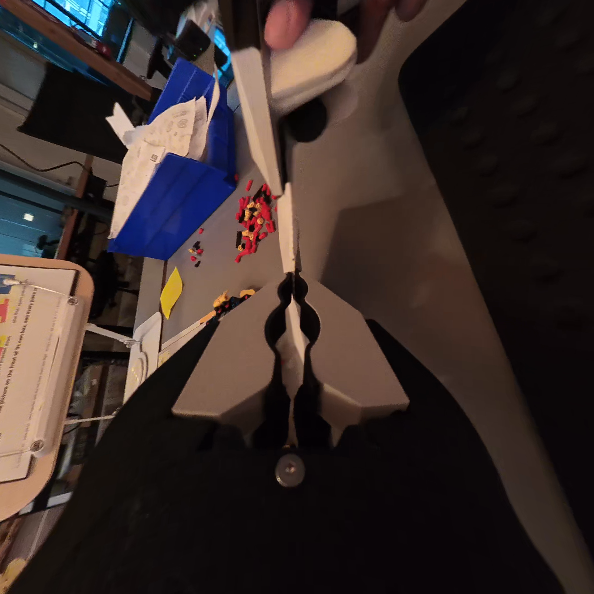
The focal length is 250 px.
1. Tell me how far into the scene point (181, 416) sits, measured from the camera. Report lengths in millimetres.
The scene depth at point (181, 416) is 64 mm.
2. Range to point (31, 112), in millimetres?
Point (31, 112) lies at roughly 958 mm from the camera.
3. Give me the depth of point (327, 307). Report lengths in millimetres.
Judging by eye, point (327, 307) is 103 mm from the camera.
